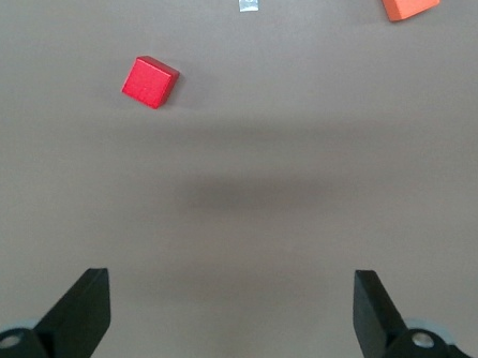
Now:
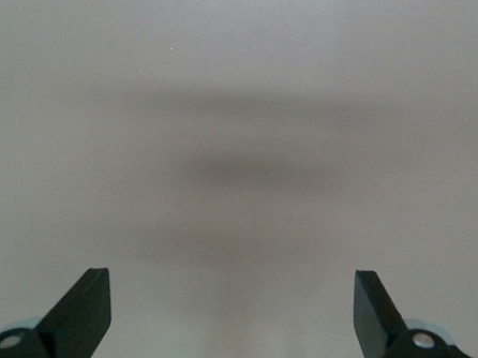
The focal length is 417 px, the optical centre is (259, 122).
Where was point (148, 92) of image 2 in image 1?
[137, 137]
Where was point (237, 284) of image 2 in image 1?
[237, 321]
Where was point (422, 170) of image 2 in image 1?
[410, 194]
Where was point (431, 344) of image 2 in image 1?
on the gripper
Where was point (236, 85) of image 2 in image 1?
[222, 124]
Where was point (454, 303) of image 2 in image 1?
[455, 325]
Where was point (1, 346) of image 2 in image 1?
on the gripper
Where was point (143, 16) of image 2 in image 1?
[128, 65]
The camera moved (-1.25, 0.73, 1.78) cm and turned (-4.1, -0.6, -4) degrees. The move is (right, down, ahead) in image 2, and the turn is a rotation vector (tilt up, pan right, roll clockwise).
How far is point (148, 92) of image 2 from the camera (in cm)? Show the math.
Match in image 1: (137, 137)
Lens distortion: small
Corrected for the turn = (137, 137) rotated by (4.1, 0.6, 4) degrees = (142, 99)
Shift in y = 99 - 92 = 7 px, too small to triangulate
Depth by eye: about 54.7 cm
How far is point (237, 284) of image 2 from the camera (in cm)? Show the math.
Match in image 1: (237, 321)
Lens distortion: small
Corrected for the turn = (237, 321) rotated by (4.1, 0.6, 4) degrees = (230, 284)
Shift in x = 230 - 237 = -7 px, too small to triangulate
Depth by eye: about 62.4 cm
